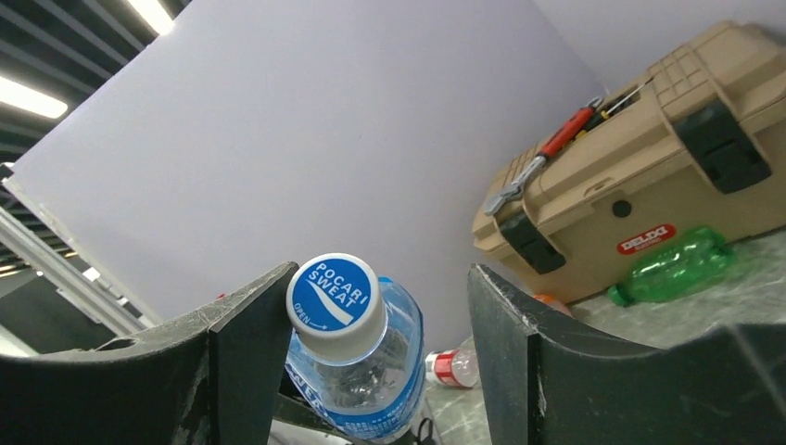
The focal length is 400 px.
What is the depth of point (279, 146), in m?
0.790
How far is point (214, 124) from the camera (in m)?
0.773
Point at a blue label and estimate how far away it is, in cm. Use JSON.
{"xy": [331, 292], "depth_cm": 12.3}
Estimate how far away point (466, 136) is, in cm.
83.4
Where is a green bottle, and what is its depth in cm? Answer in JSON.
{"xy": [678, 269], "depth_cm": 50.9}
